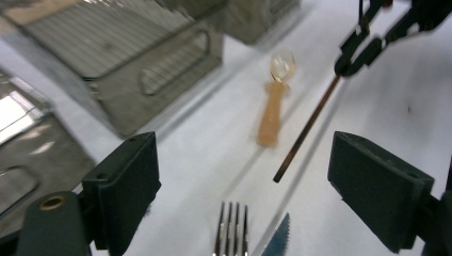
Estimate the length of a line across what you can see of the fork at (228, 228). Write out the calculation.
Physical size ≈ 2.2 cm
Opposite edges: (218, 228), (246, 228)
Size in pixels = 246 - 218 = 28 px
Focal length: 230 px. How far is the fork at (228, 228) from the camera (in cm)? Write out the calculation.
Depth = focal length · physical size / size in pixels = 230 · 2.2 / 28 = 18.1 cm
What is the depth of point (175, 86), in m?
0.227
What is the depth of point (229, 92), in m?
0.256
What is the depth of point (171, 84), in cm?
22.0
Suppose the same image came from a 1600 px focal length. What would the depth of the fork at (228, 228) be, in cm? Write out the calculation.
Depth = focal length · physical size / size in pixels = 1600 · 2.2 / 28 = 125.7 cm
